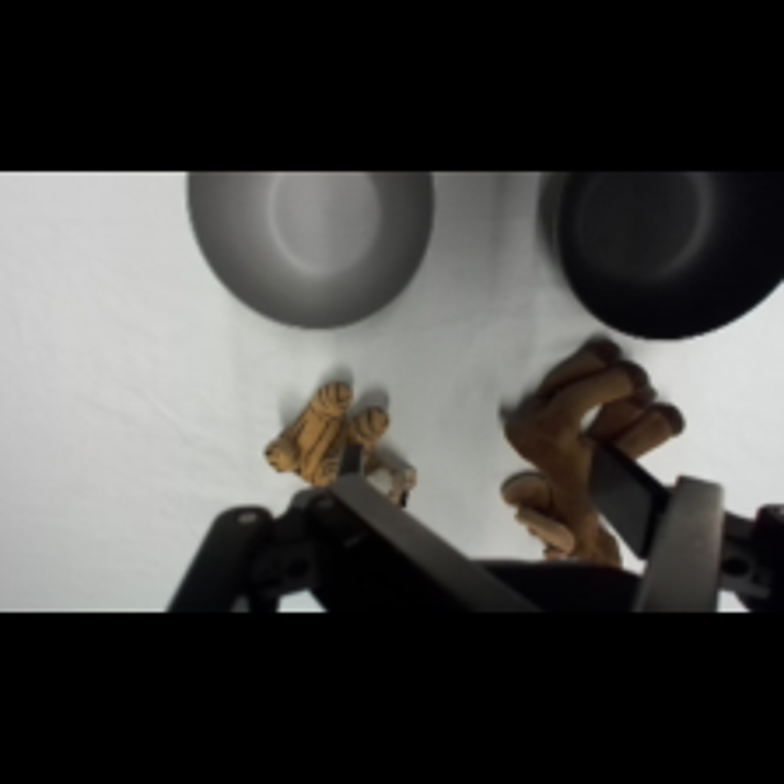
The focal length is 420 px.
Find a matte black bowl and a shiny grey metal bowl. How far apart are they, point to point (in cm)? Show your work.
Matte black bowl: pixel (649, 253), depth: about 35.3 cm
Shiny grey metal bowl: pixel (299, 250), depth: about 36.5 cm
Offset in the image plane: about 29.5 cm
Depth offset = 36.5 - 35.3 = 1.2 cm
Distance = sqrt(offset in the image plane^2 + depth offset^2) = sqrt(29.5^2 + 1.2^2) = 29.5 cm
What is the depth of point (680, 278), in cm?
35.1
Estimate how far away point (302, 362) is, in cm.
39.4
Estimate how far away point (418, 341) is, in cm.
38.5
